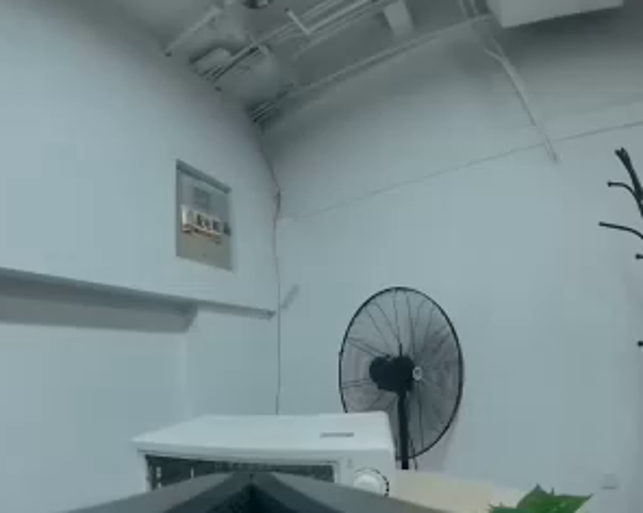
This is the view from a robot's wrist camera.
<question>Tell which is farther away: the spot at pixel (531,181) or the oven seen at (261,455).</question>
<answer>The spot at pixel (531,181).</answer>
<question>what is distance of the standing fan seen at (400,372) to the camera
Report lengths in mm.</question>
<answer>Roughly 1481 mm.</answer>
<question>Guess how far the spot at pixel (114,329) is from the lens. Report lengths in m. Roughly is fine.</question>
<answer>Roughly 1.23 m.</answer>
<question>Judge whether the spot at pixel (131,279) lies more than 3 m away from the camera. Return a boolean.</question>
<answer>False</answer>
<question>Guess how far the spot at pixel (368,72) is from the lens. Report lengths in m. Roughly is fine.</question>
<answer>Roughly 2.36 m.</answer>
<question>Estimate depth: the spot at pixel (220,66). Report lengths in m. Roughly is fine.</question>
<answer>Roughly 2.09 m.</answer>
